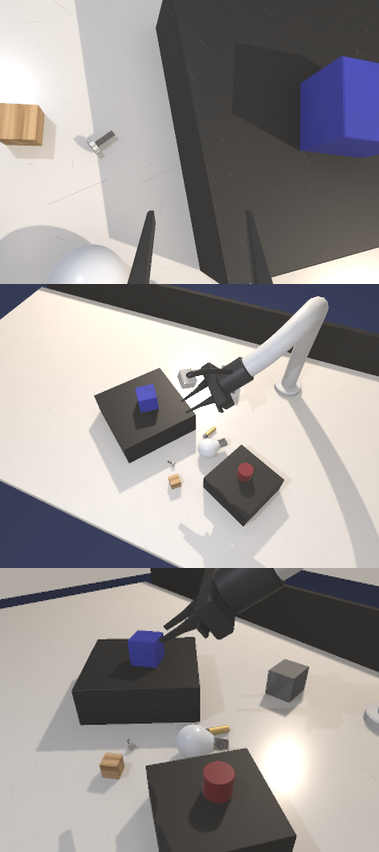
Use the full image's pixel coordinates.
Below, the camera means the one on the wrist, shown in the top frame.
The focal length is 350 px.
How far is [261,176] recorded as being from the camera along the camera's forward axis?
0.260m

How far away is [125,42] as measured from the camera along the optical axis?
1.122 feet

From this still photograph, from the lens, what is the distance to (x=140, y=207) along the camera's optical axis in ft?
1.037

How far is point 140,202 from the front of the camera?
31.7 cm

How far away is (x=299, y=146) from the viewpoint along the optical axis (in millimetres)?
271

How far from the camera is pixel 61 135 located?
1.028ft

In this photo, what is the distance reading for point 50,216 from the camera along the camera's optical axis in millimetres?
299

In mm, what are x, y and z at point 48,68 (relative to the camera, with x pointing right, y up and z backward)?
(-129, 67, -322)

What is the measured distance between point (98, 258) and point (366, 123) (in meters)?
0.206

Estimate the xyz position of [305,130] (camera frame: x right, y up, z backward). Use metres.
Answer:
(0.089, 0.009, -0.266)

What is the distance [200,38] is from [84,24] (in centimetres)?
13.2

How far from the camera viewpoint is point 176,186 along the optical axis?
1.071ft

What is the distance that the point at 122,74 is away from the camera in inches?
13.21

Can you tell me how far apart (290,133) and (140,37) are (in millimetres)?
176

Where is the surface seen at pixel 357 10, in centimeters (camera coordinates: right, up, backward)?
(15.1, 11.8, -30.9)

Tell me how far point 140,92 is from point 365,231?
228mm
